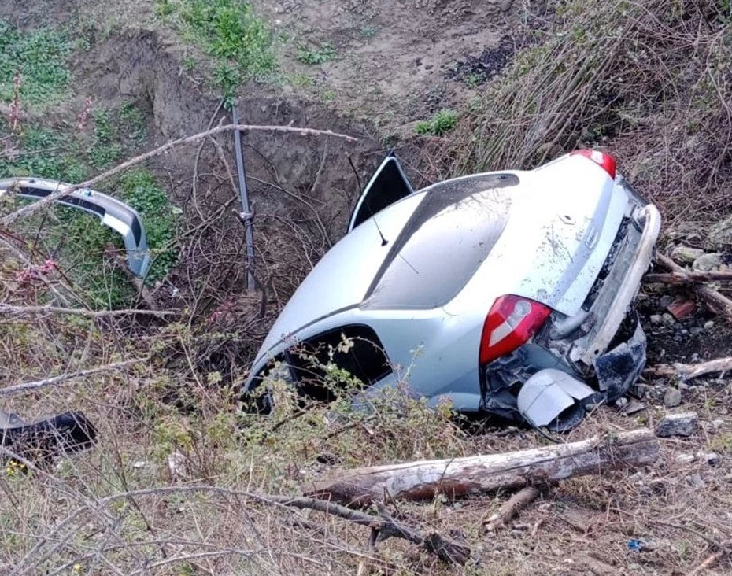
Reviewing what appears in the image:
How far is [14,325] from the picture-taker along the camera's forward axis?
5476 millimetres

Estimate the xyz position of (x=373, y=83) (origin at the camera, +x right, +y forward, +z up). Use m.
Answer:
(0.07, 8.21, 1.90)

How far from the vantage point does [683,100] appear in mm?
6228

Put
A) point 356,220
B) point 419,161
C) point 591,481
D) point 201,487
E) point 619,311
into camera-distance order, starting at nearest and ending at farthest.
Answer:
point 201,487 → point 591,481 → point 619,311 → point 356,220 → point 419,161

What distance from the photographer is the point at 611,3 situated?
6.67 m

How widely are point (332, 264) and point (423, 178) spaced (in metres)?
2.33

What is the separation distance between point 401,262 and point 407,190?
59.5 inches

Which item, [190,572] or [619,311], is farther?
[619,311]

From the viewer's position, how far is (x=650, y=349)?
4893mm

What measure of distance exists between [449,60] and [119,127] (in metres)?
3.60

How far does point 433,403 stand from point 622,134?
3.13m

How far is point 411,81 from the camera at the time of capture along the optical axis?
26.7 feet

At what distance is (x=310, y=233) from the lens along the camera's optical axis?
26.4 feet

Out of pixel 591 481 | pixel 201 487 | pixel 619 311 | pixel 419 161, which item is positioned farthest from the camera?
pixel 419 161

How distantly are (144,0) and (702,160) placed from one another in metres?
6.33

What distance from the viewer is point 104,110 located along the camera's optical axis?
9.45 meters

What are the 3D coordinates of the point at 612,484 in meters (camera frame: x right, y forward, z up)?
(1.02, 3.65, -0.81)

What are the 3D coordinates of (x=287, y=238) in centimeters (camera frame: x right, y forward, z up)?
(-70, 798, 45)

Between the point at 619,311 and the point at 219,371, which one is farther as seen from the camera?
the point at 219,371

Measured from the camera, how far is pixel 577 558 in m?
3.32

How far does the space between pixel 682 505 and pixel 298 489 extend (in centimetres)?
154

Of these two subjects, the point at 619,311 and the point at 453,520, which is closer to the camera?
the point at 453,520

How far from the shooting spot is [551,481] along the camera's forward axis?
3650 millimetres
